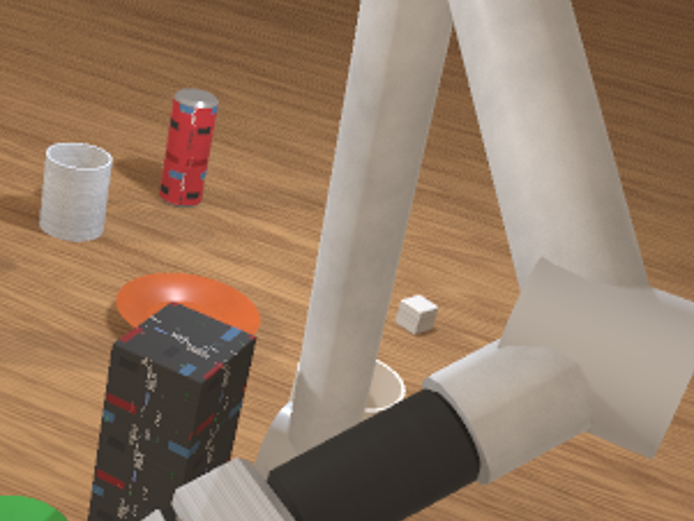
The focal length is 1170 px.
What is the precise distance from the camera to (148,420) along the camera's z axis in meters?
0.744

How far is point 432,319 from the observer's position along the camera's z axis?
4.156 ft

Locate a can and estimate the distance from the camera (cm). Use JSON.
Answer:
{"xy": [187, 148], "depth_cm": 137.5}

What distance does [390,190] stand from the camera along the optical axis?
692 millimetres

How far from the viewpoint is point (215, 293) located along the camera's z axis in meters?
1.216

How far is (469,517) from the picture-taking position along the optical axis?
995 mm

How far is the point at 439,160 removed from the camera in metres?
1.737
